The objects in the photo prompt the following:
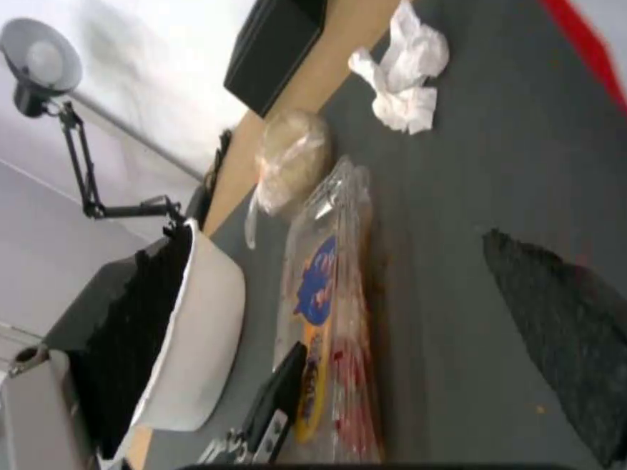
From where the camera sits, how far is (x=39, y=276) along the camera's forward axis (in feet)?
3.494

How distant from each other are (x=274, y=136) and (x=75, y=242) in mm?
1123

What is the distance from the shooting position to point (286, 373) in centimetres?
23.3

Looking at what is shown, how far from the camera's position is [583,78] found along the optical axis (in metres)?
0.195

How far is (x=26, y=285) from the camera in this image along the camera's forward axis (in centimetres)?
103.4

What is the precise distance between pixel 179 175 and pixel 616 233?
1096 mm

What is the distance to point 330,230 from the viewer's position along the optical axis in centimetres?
29.0

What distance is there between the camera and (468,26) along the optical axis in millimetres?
285

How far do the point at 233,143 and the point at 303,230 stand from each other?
0.625m

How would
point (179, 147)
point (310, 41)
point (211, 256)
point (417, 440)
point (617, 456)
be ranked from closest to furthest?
point (617, 456)
point (417, 440)
point (211, 256)
point (310, 41)
point (179, 147)

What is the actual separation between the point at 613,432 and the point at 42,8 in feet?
3.522

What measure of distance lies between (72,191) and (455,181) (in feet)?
4.453

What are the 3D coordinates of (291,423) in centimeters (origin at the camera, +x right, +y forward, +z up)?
(-1.5, 23.0, -9.4)

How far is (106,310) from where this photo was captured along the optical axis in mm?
77

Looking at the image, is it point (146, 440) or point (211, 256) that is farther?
point (146, 440)

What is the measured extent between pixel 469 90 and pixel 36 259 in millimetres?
1298

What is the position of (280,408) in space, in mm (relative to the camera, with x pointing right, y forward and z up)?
(-21, 224, -84)

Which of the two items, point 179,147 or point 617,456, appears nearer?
point 617,456

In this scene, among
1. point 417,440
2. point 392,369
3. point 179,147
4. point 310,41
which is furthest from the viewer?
point 179,147

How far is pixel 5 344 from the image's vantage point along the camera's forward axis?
94.6cm

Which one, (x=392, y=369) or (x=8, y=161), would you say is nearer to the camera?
(x=392, y=369)

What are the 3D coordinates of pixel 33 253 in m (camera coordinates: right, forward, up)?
(-0.887, 1.081, -0.043)

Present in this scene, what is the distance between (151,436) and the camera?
59.8 centimetres
